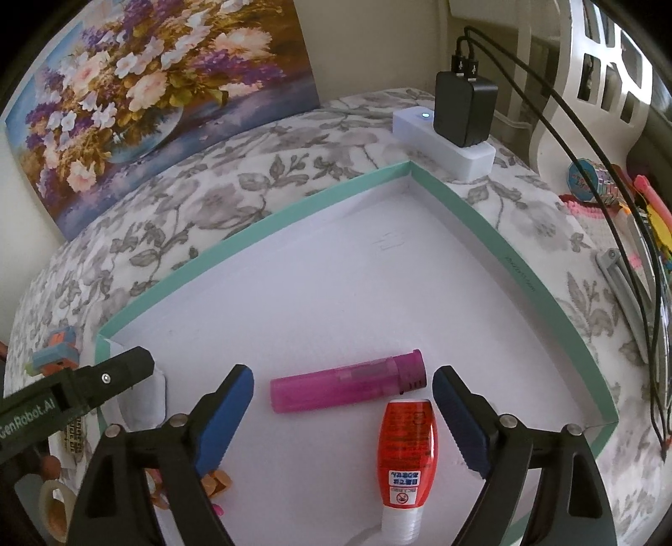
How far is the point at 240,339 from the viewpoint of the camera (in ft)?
0.50

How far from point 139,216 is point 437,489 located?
412 mm

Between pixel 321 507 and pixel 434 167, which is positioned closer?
pixel 321 507

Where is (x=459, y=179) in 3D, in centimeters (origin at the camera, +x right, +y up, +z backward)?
(10.9, 10.6, -20.1)

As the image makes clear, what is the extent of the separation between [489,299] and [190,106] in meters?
0.43

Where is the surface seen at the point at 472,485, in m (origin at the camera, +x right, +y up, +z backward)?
(0.069, -0.099, -0.095)

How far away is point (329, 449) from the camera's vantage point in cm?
11.6

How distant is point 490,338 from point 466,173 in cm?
15.0

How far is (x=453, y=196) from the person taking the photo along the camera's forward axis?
0.15 m

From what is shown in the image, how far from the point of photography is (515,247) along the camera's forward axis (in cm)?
16.1

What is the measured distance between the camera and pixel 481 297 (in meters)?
0.14

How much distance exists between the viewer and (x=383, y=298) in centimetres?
15.2

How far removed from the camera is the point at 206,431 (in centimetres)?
6.5

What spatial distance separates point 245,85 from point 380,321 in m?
0.37

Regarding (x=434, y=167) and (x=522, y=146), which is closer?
(x=434, y=167)

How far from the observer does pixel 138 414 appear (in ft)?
0.38

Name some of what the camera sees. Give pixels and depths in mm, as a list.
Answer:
- translucent pink lighter (349,384): 121 mm
- shallow teal-rimmed white tray (462,206): 150 mm
